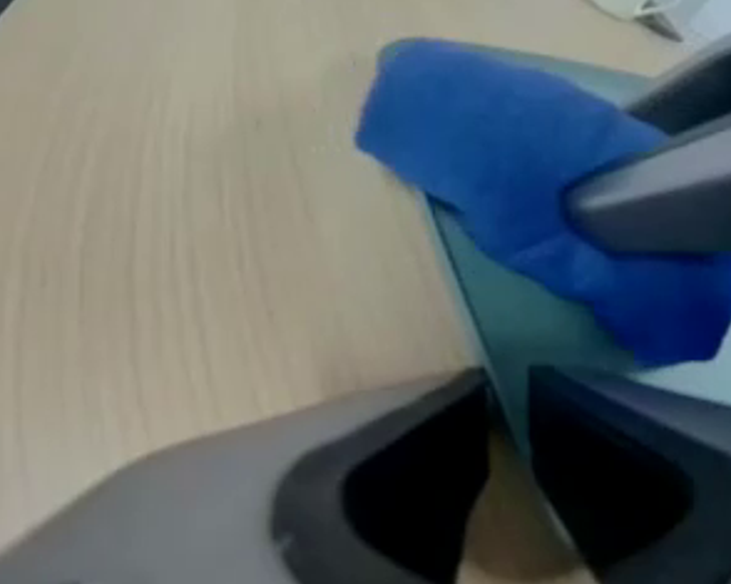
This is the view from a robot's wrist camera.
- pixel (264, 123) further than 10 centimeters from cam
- yes
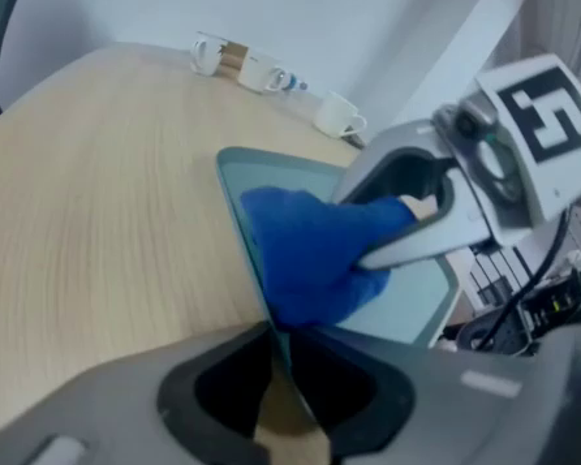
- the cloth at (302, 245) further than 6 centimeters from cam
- yes
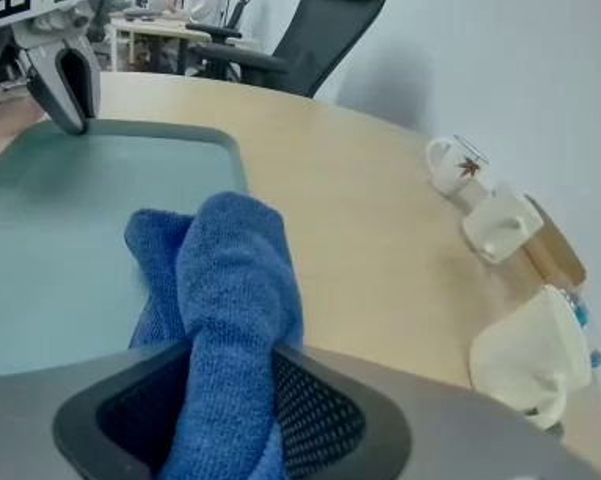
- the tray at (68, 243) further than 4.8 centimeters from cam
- yes
